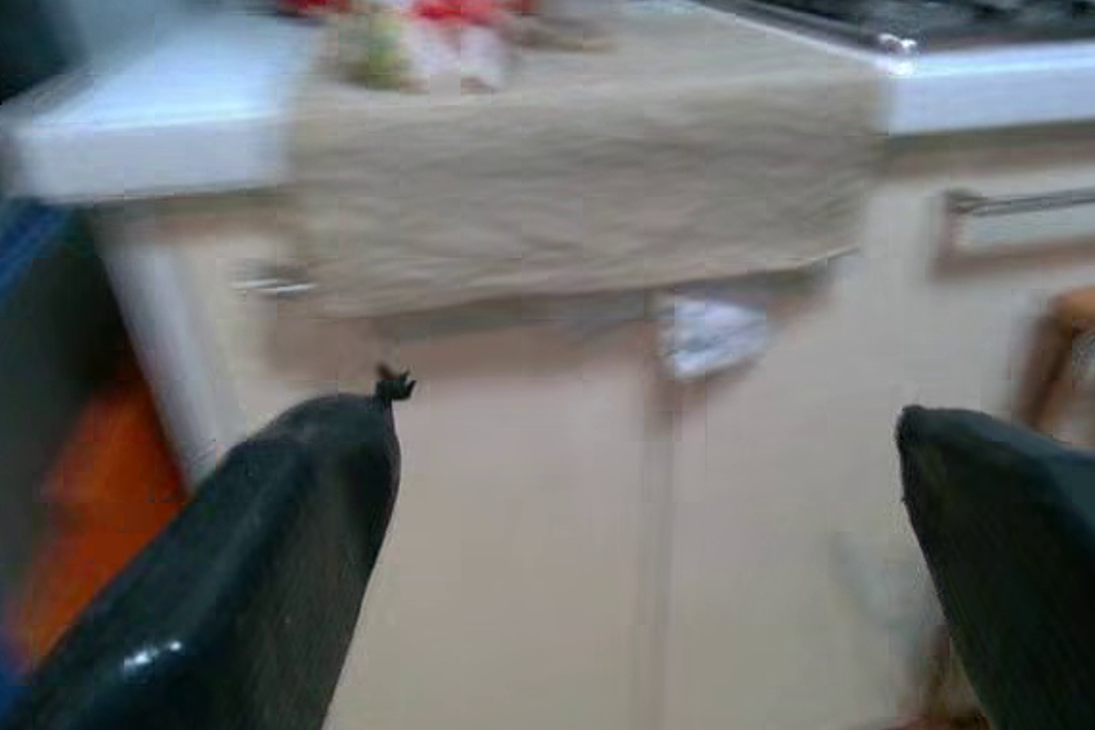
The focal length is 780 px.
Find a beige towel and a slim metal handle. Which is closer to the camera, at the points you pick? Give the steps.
Beige towel: at (708, 150), depth ≈ 42.6 cm
Slim metal handle: at (962, 201), depth ≈ 51.2 cm
Depths: 42.6 < 51.2
Closer: beige towel
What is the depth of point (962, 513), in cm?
8.7
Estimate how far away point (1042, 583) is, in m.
0.071
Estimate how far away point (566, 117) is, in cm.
39.7
